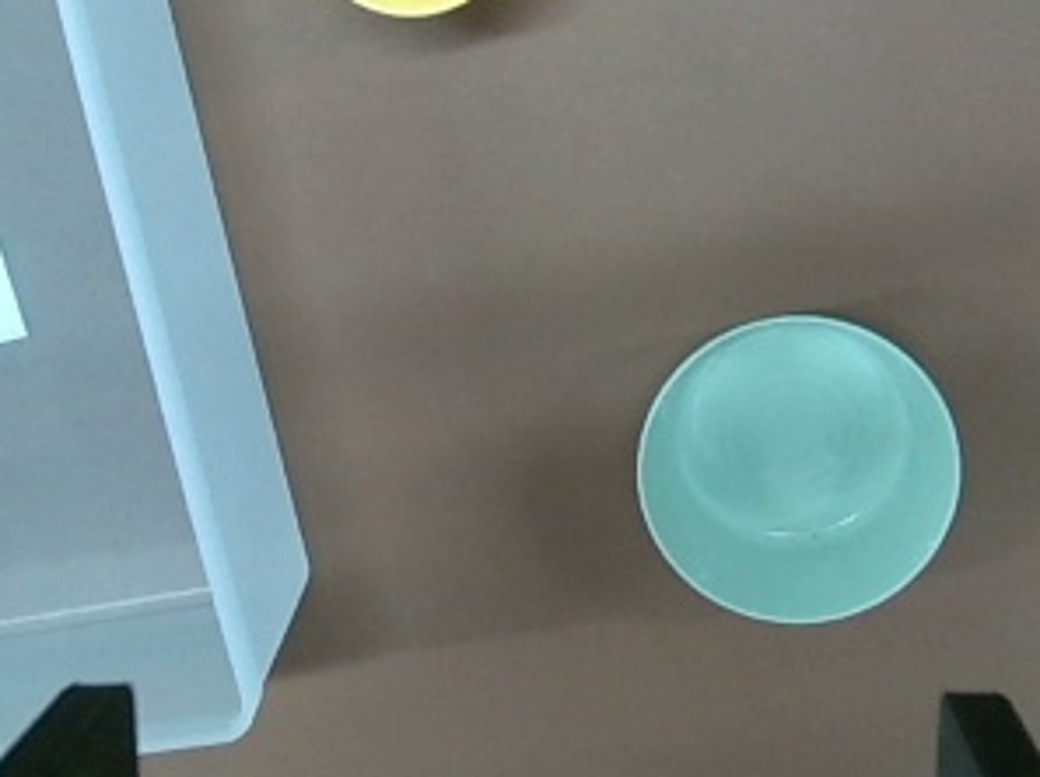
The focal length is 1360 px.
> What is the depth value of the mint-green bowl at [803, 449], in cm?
Around 54.5 cm
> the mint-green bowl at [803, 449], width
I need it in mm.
Around 123 mm
